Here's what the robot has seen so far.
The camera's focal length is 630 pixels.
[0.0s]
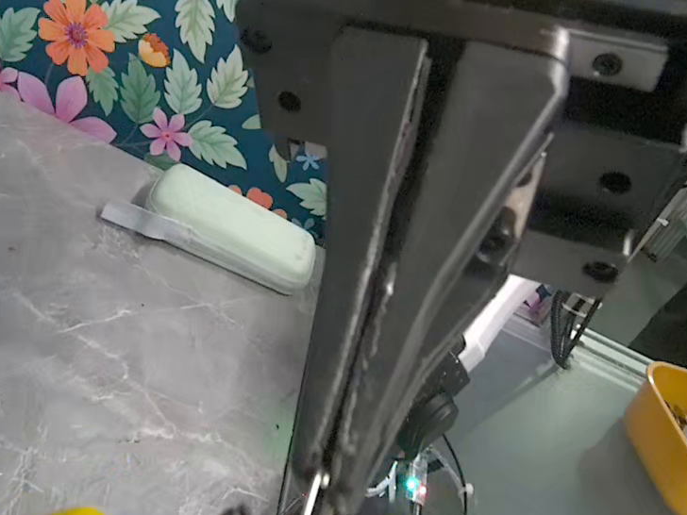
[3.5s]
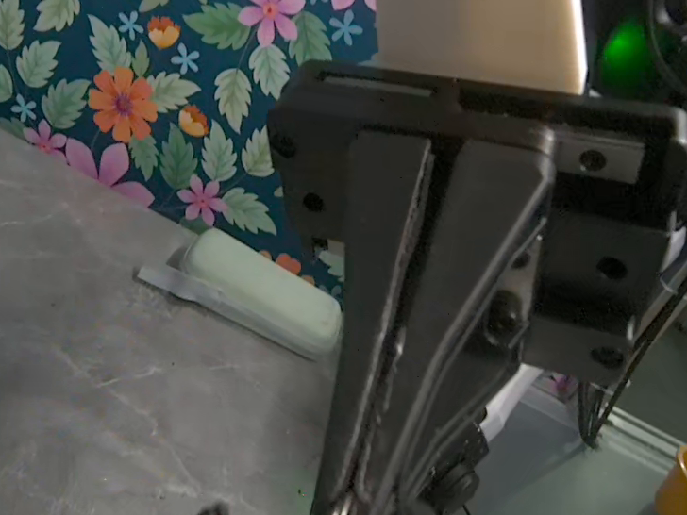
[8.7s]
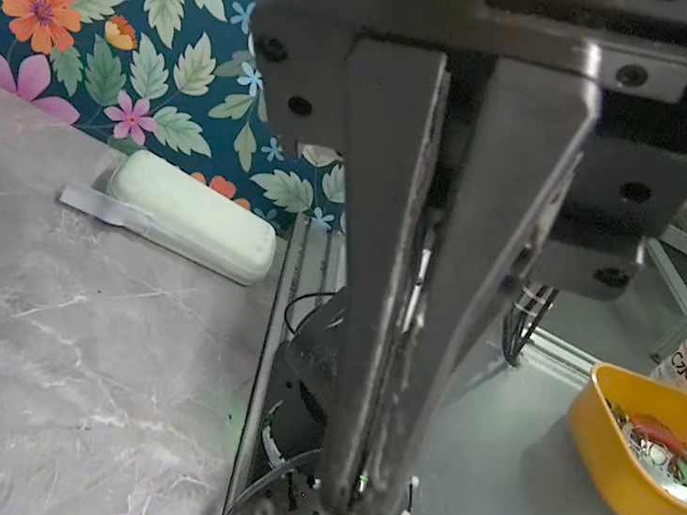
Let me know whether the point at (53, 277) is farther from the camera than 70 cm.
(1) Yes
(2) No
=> 2
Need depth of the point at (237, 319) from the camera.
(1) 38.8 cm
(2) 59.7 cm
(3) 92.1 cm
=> 2
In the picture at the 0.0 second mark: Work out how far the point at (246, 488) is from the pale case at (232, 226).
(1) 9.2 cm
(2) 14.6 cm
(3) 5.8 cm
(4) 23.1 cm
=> 4
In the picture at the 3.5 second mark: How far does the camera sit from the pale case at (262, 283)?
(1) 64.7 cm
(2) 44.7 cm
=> 1
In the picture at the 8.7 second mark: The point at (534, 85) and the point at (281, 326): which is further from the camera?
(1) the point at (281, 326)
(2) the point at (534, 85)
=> 1
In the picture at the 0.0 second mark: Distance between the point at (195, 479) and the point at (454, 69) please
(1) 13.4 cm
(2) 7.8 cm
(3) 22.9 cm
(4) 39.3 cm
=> 4
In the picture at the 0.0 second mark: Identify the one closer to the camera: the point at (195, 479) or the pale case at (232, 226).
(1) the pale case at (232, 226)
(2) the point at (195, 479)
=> 2
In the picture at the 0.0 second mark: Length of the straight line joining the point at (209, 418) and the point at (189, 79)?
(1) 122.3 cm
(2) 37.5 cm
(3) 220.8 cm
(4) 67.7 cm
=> 2
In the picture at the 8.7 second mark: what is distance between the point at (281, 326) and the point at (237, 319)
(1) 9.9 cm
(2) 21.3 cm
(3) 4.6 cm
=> 3
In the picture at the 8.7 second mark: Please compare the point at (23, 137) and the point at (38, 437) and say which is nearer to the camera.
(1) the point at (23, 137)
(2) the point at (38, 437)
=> 2
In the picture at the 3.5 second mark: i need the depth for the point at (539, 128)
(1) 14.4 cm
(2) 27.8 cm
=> 1
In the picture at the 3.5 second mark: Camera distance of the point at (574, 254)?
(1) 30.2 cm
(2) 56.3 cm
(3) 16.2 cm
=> 3
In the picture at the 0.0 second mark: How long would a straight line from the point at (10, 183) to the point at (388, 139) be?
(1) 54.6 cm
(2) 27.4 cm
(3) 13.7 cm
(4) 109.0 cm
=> 1
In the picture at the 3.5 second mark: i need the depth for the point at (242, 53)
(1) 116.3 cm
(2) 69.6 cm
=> 2
